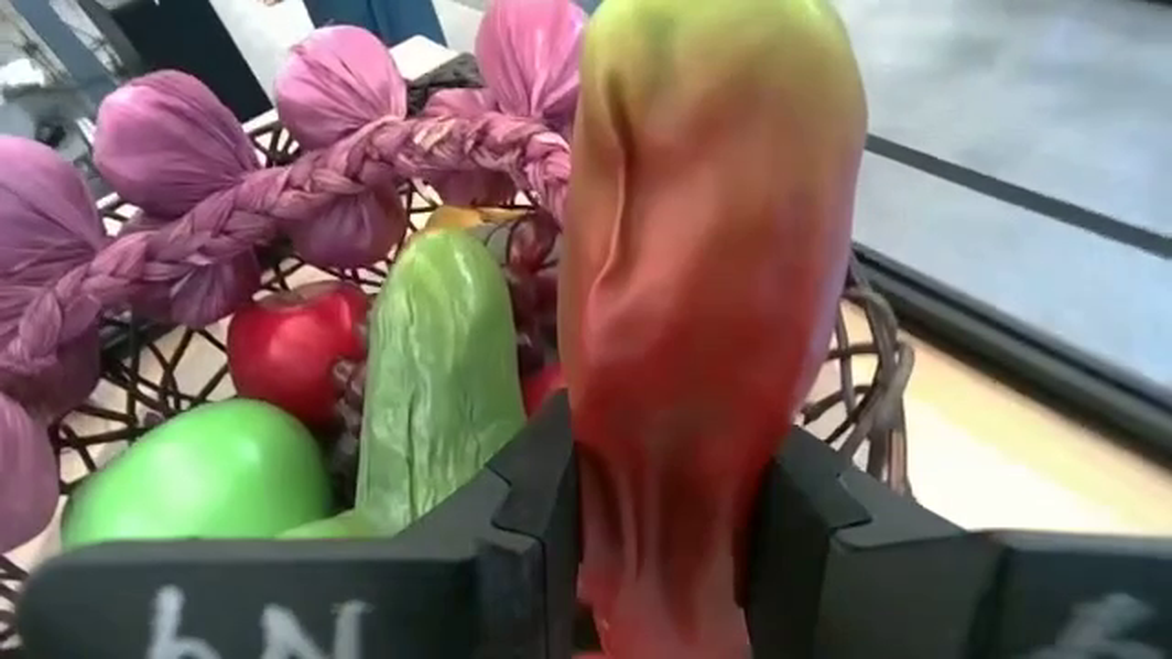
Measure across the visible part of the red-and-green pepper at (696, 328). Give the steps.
Actual span ≈ 3.6 cm
Edge pixels: (559, 315), (829, 341)
Apparent span = √((829 − 559)² + (341 − 315)²) = 271 px
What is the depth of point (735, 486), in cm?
8.7
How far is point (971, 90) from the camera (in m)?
1.608
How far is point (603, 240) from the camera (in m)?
0.077
